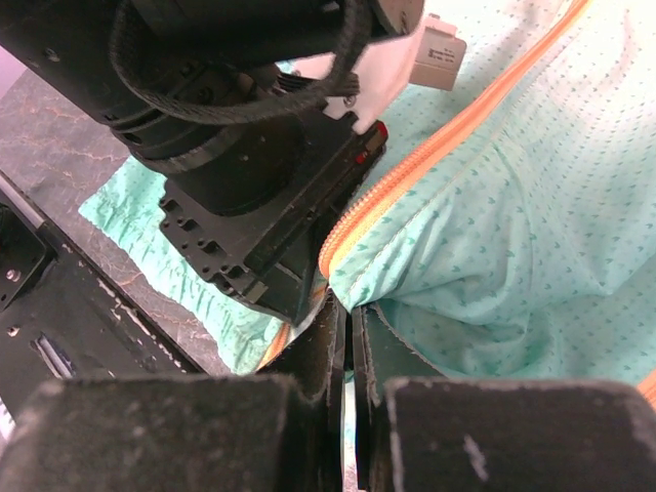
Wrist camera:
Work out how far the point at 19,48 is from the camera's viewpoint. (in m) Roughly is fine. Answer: 0.12 metres.
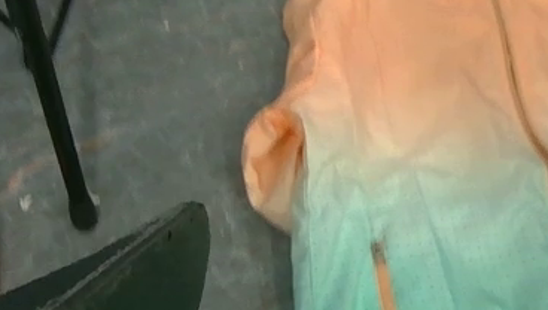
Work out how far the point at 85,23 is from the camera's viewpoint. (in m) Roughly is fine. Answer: 0.62 metres.
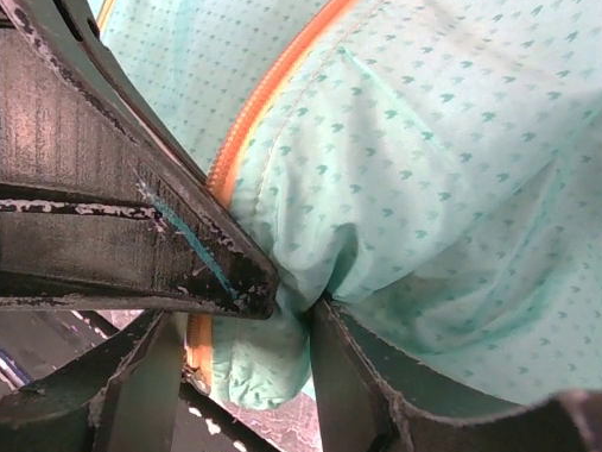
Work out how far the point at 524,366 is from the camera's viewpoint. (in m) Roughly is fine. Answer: 0.17 metres.
